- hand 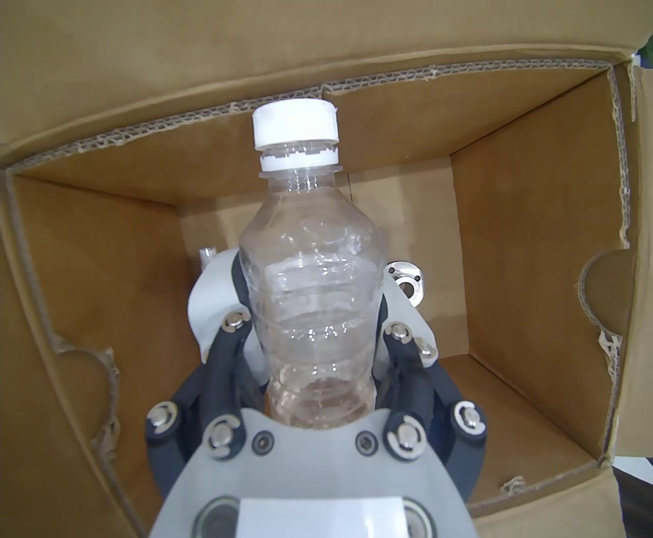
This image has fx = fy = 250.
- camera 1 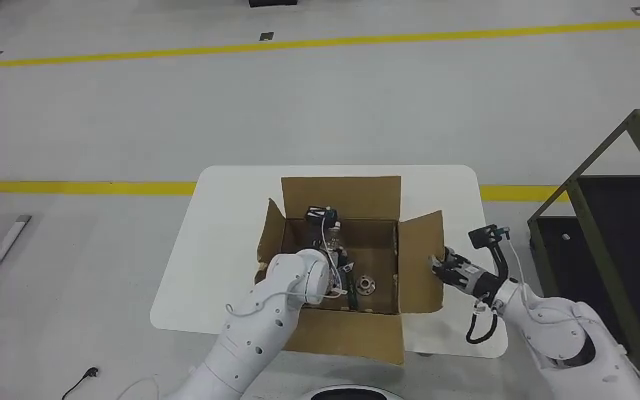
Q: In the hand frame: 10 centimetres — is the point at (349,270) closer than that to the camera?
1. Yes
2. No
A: 1
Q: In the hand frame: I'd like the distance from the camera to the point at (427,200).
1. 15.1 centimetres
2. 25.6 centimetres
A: 2
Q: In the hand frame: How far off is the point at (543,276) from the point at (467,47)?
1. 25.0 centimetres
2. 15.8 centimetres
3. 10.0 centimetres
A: 2
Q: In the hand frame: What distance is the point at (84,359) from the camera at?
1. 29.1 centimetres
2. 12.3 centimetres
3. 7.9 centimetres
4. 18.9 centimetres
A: 2
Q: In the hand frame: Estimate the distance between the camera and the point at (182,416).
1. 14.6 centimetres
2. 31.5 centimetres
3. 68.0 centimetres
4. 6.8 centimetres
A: 4
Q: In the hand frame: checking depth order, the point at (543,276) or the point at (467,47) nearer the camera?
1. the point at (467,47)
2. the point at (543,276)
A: 1
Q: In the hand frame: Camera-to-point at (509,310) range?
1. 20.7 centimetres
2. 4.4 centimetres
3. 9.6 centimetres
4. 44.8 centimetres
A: 1
